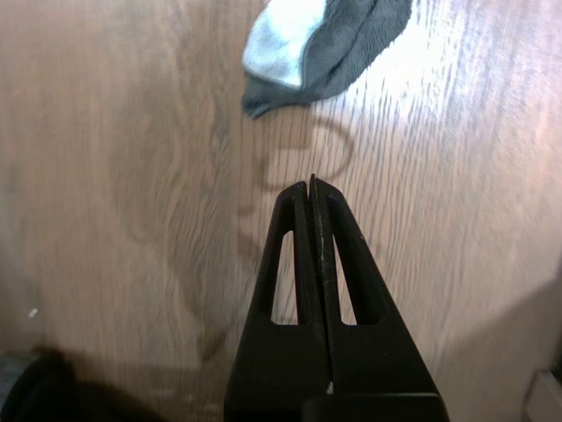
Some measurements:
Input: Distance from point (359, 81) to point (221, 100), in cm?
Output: Around 13.3cm, point to point.
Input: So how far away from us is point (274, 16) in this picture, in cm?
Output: I'd estimate 34.6cm.
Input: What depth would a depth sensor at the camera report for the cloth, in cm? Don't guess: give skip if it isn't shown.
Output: Roughly 31.9cm.
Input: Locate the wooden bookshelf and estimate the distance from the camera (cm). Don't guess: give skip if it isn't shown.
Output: skip
